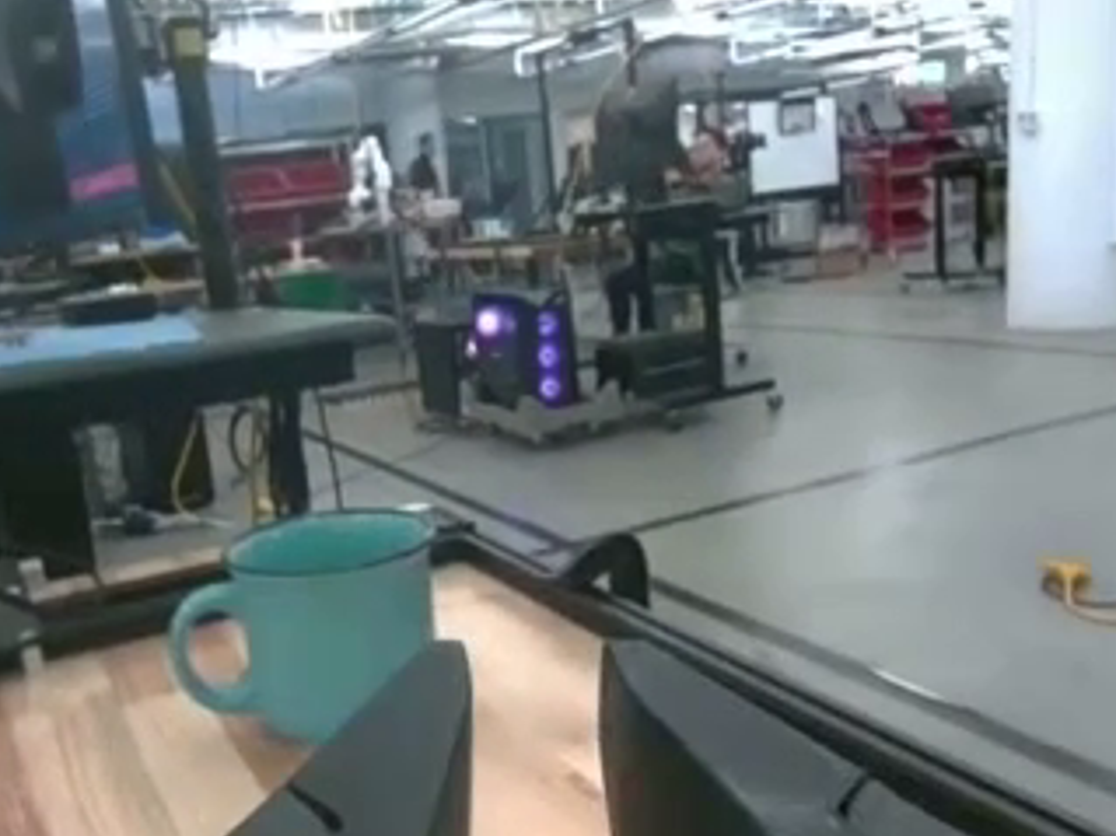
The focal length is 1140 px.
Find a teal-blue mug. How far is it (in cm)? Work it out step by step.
Position in the image: (330, 603)
Endpoints: (215, 709), (408, 516)
Span in pixels = √((408 − 215)² + (709 − 516)²) = 273 px
Actual span ≈ 14.5 cm
Depth = focal length × actual span / span in pixels = 1140 × 14.5 / 273 = 60.5 cm
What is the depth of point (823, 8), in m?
6.10
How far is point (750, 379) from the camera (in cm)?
523.0
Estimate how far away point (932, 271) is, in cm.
664.6
